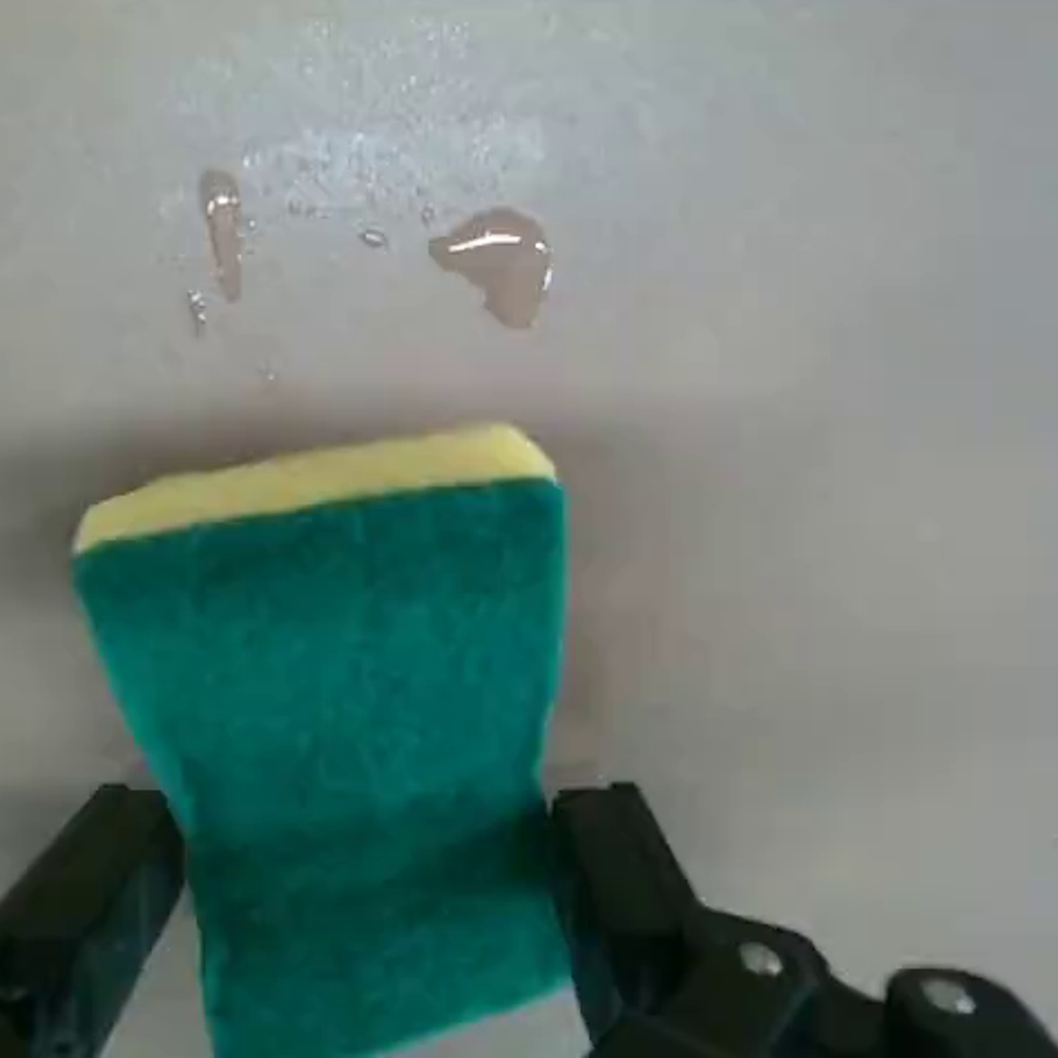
(1) Suppose the image is mirrored across its vertical midline. Is the sponge then left or right of centre?
Solution: right
(2) If your eyes travel up the frame, which of the sponge or the wet drop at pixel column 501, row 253 is the final one they meet?
Solution: the wet drop
(3) To bring the sponge toward the wet drop, should the gripper drag it rightward in the image?
Solution: yes
(4) Suppose the gripper picks items starting from the bottom of the frame and working up. Which of the sponge or the wet drop does it pick second?
Solution: the wet drop
